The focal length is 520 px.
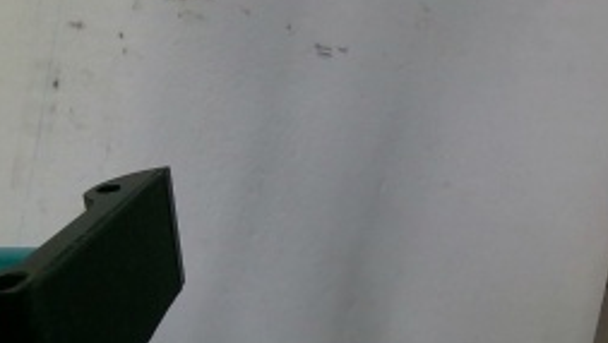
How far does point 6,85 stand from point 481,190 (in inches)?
9.77

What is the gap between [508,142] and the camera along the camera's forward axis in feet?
0.821

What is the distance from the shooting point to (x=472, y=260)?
0.253 meters

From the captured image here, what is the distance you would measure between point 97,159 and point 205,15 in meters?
0.092

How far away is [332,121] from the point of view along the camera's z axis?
26.3cm

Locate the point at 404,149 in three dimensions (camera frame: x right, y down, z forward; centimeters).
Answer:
(5.1, -1.1, 25.8)

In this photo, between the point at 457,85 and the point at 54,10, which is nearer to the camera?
the point at 457,85

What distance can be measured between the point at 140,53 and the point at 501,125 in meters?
0.185

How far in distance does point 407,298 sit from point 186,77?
158mm

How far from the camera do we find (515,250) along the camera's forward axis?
0.250 m

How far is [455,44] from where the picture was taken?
254 millimetres

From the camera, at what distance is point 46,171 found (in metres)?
0.284

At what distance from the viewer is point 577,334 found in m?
0.247

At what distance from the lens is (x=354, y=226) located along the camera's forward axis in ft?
0.859

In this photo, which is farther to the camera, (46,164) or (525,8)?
(46,164)

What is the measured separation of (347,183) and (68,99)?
0.487 ft

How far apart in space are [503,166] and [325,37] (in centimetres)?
11.0

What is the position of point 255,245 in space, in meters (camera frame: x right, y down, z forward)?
(-0.023, 0.038, 0.269)

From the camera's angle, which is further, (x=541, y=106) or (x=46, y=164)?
(x=46, y=164)

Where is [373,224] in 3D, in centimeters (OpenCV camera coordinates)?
(3.6, 2.7, 26.0)

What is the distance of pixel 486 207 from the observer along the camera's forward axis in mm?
252
